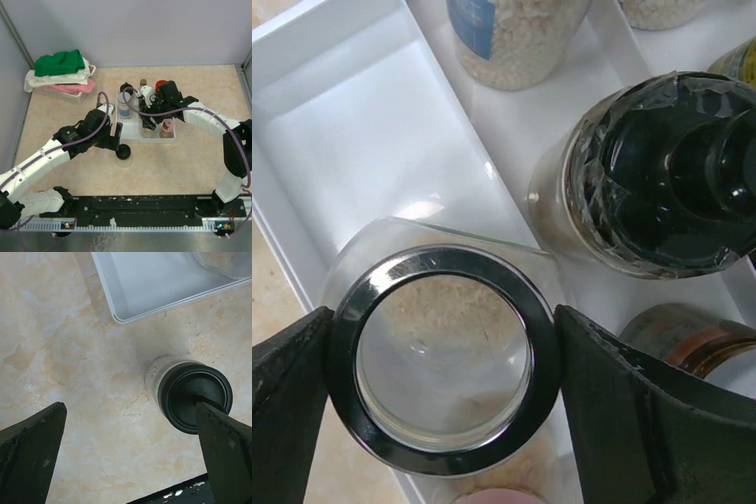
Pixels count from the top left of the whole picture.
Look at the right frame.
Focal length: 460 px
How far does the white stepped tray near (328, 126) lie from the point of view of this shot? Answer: approx. 229 mm
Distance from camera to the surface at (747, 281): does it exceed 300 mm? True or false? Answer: false
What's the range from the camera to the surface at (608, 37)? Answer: approx. 225 mm
